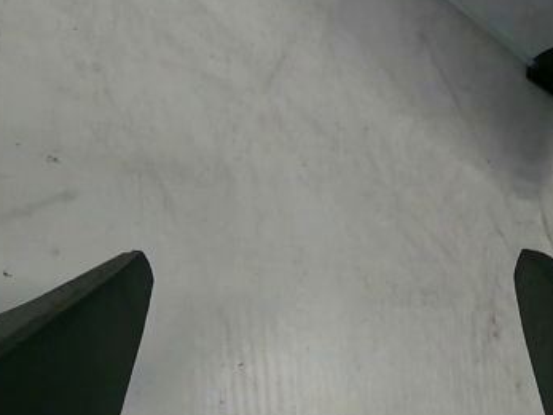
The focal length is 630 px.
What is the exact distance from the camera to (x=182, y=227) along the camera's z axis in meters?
0.243

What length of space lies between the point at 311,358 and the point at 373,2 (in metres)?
0.179

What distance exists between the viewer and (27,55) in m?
0.236

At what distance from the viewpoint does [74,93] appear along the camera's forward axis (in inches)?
9.41

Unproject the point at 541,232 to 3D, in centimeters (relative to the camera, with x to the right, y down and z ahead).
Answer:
(14.2, 1.3, 32.3)

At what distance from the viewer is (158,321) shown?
0.757 ft

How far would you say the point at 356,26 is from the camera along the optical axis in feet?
0.996

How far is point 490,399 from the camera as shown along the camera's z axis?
28.2cm

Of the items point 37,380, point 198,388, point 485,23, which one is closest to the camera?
point 37,380

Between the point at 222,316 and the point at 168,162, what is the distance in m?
0.063

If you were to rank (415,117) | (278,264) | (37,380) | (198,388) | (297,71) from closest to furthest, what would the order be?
1. (37,380)
2. (198,388)
3. (278,264)
4. (297,71)
5. (415,117)

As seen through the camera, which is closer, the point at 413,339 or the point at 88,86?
the point at 88,86

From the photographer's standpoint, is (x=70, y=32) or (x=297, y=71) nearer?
(x=70, y=32)

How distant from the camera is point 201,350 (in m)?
0.235

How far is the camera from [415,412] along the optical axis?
0.264 metres

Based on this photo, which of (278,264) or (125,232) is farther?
(278,264)

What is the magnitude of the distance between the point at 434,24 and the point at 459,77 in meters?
0.031

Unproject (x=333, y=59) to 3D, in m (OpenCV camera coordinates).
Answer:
(0.027, -0.070, 0.293)

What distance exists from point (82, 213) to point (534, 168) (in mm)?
235

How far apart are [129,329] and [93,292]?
23 millimetres

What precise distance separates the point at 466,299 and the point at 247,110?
0.440ft

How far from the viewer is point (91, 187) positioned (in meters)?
0.233

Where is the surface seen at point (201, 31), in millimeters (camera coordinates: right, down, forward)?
(-31, -75, 268)
